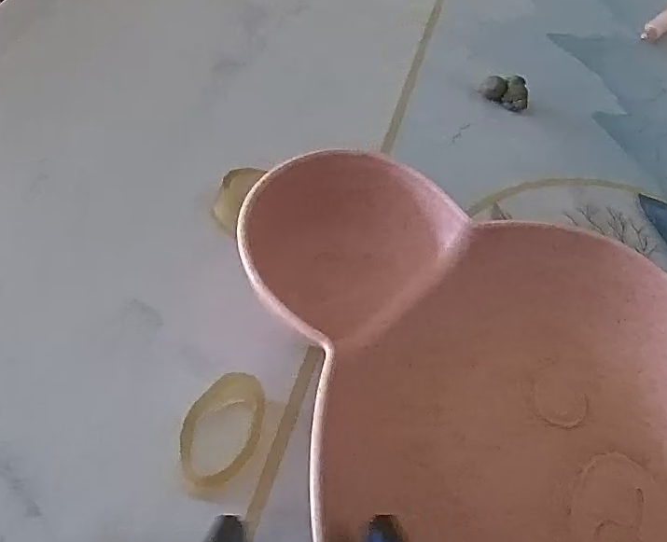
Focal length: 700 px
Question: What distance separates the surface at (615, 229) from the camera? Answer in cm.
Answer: Roughly 28.1 centimetres.

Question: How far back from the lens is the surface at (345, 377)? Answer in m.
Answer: The depth is 0.180 metres.

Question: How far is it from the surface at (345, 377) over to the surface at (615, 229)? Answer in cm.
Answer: 16.2 centimetres or so.

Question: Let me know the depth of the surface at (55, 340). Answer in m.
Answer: Its depth is about 0.195 metres.

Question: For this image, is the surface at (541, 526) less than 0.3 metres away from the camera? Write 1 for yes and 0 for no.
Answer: 1

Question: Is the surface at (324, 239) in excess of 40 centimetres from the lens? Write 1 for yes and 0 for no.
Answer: 0

